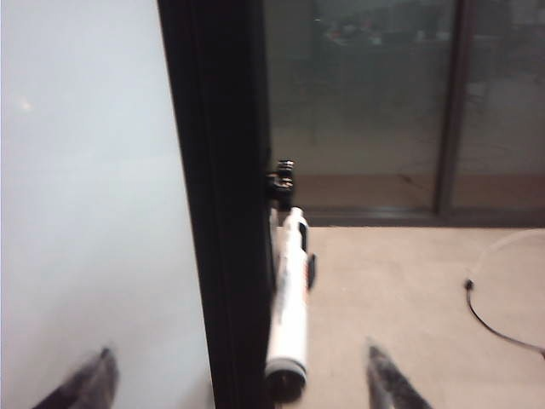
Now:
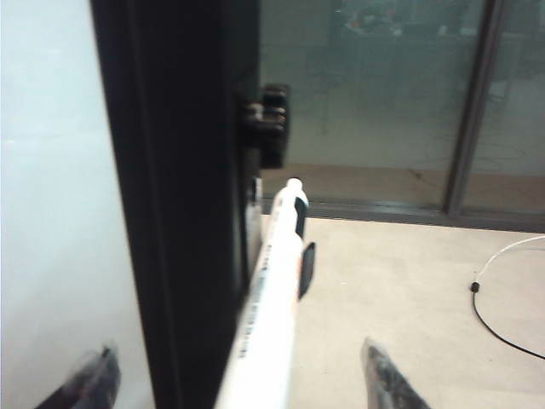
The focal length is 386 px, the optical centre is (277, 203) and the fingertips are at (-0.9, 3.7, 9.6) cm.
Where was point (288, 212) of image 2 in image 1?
[295, 234]
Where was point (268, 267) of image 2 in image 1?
[287, 272]
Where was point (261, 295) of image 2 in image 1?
[285, 290]
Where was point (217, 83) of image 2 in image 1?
[254, 169]
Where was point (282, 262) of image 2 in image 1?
[295, 269]
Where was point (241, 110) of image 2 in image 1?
[265, 179]
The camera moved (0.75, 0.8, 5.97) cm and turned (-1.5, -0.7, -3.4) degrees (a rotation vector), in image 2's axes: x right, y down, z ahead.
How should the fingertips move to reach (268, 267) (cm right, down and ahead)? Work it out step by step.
In image 1: (287, 272)
Lens distortion: small
With the camera's turn undone = (287, 272) rotated by (1.5, 0.7, 3.4) degrees = (288, 262)
Disparity in x = 288 - 268 = 20 px
Pixels from centre = 288 - 277 = 11 px
Depth = (focal length × move right - pixels from centre × move ahead) / disparity = (386 × 0.75 - 11 × 5.97) / 20 = (289.5 - 65.67) / 20 = 223.83 / 20 = 11.2 cm
Right of the camera = (x - centre x) × depth / focal length = (268 - 277) × 11.2 / 386 = -0.3 cm
Down from the camera = (y - centre y) × depth / focal length = (267 - 203) × 11.2 / 386 = 1.9 cm
From the fingertips = (right, down, depth) - fingertips = (-0.3, 1.9, 11.2) - (-0.9, 3.7, 9.6) = (0.6, -1.8, 1.6) cm
Between the fingers? no
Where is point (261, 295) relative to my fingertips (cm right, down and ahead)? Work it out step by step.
In image 1: (285, 290)
Lens distortion: small
With the camera's turn undone = (285, 290) rotated by (1.5, 0.7, 3.4) degrees = (285, 280)
Disparity in x = 285 - 261 = 24 px
Pixels from centre = 285 - 277 = 8 px
Depth = (focal length × move right - pixels from centre × move ahead) / disparity = (386 × 0.75 - 8 × 5.97) / 24 = (289.5 - 47.76) / 24 = 241.74 / 24 = 10.1 cm
Right of the camera = (x - centre x) × depth / focal length = (261 - 277) × 10.1 / 386 = -0.4 cm
Down from the camera = (y - centre y) × depth / focal length = (295 - 203) × 10.1 / 386 = 2.4 cm
From the fingertips = (right, down, depth) - fingertips = (-0.4, 2.4, 10.1) - (-0.9, 3.7, 9.6) = (0.5, -1.3, 0.5) cm
Between the fingers? maybe
